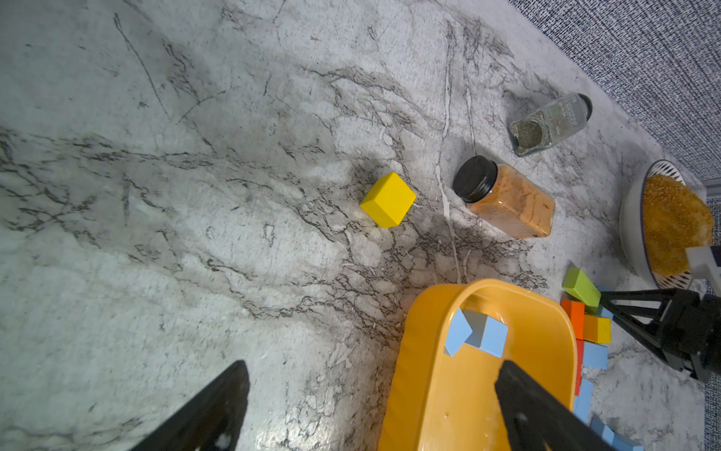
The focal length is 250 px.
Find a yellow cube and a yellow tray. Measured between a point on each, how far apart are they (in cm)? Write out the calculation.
Yellow cube: at (386, 204), depth ~ 19.6 cm
Yellow tray: at (444, 409), depth ~ 23.9 cm
Offset across the image ~ 18.7 cm
Depth offset = 23.9 - 19.6 = 4.3 cm
Total distance = sqrt(offset across the image**2 + depth offset**2) = sqrt(18.7**2 + 4.3**2) = 19.2 cm
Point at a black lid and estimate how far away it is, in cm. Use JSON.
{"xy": [474, 180], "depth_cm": 23.4}
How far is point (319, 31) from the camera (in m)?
0.210
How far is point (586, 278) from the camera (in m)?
0.329
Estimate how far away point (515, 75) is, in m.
0.313
